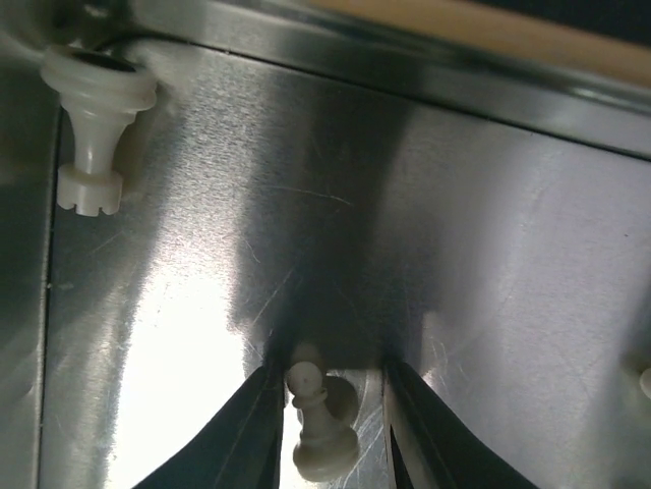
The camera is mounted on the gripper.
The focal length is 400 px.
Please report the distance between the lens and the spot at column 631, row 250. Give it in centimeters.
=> approximately 8.6 centimeters
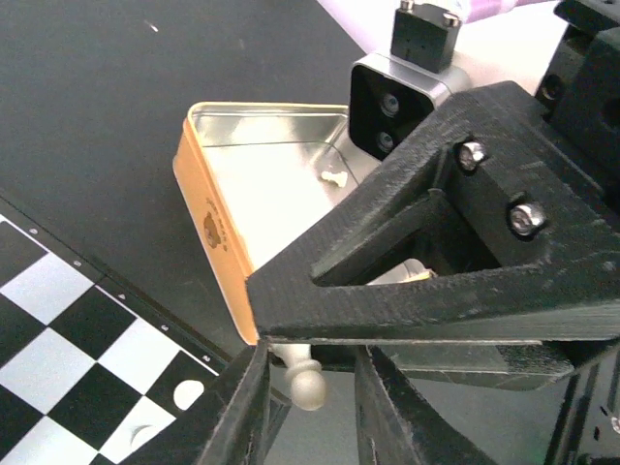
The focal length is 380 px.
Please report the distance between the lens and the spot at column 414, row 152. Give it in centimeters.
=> approximately 9.6 centimeters
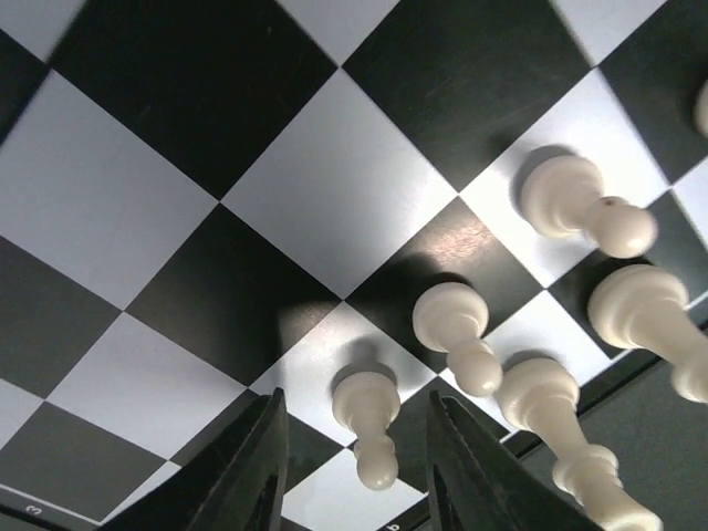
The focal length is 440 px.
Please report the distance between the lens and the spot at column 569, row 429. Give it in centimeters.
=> approximately 9.0 centimeters
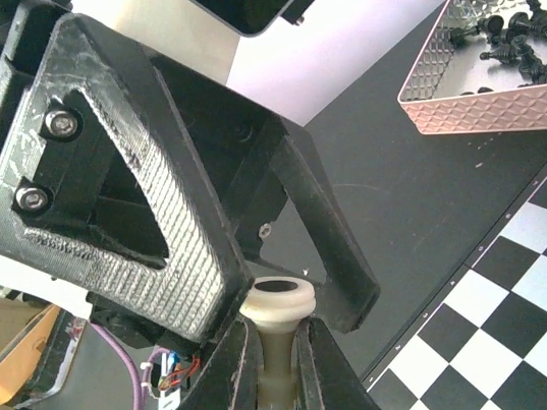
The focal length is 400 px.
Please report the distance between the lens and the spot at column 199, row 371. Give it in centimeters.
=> approximately 44.6 centimeters
